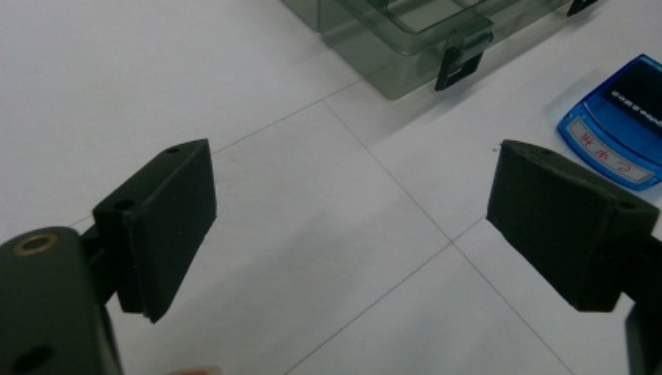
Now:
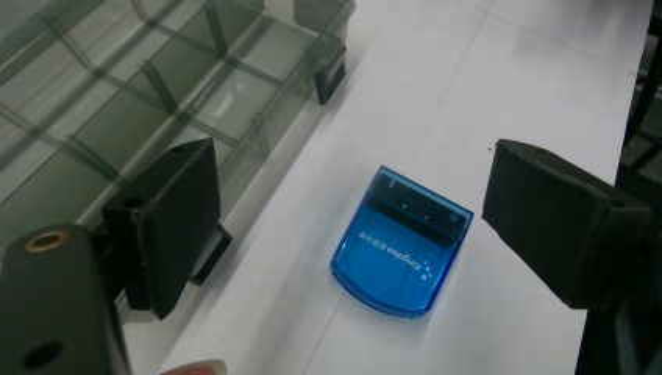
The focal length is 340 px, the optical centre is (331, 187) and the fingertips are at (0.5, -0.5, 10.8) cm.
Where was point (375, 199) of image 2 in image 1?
[630, 76]
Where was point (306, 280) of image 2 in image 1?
[531, 128]
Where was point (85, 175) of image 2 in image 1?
out of view
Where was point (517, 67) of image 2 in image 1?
out of view
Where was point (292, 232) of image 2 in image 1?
[524, 91]
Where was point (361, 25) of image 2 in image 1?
out of view
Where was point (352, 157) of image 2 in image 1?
[587, 60]
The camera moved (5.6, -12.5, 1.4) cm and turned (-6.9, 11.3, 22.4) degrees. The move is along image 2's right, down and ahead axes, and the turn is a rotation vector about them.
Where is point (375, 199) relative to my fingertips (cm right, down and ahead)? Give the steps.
In image 1: (630, 76)
Lens distortion: small
Corrected for the turn = (630, 76) rotated by (6.9, -11.3, -22.4) degrees = (478, -42)
Shift in y = -42 - 199 = -241 px
Pixels from centre = -42 - 187 = -229 px
Depth = (focal length × move down - pixels from centre × move ahead) / shift = (340 × (-12.5) - (-229) × 1.4) / (-241) = (-4250 - (-320.6)) / (-241) = -3929.4 / (-241) = 16.3 cm
Right of the camera = (x - centre x) × depth / focal length = (375 - 331) × 16.3 / 340 = 2.1 cm
Down from the camera = (y - centre y) × depth / focal length = (199 - 187) × 16.3 / 340 = 0.6 cm
From the fingertips = (right, down, depth) - fingertips = (2.1, 0.6, 16.3) - (0.5, -0.5, 10.8) = (1.6, 1.1, 5.5) cm
Would the fingertips close on that exact spot? no
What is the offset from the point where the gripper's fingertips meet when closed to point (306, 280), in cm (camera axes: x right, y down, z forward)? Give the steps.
In image 1: (531, 128)
Lens distortion: small
Corrected for the turn = (531, 128) rotated by (6.9, -11.3, -22.4) degrees = (414, 35)
Shift in y = 35 - 280 = -245 px
Pixels from centre = 35 - 187 = -152 px
Depth = (focal length × move down - pixels from centre × move ahead) / shift = (340 × (-12.5) - (-152) × 1.4) / (-245) = (-4250 - (-212.8)) / (-245) = -4037.2 / (-245) = 16.5 cm
Right of the camera = (x - centre x) × depth / focal length = (306 - 331) × 16.5 / 340 = -1.2 cm
Down from the camera = (y - centre y) × depth / focal length = (280 - 187) × 16.5 / 340 = 4.5 cm
From the fingertips = (right, down, depth) - fingertips = (-1.2, 4.5, 16.5) - (0.5, -0.5, 10.8) = (-1.7, 5.0, 5.7) cm
Would the fingertips close on that exact spot? no
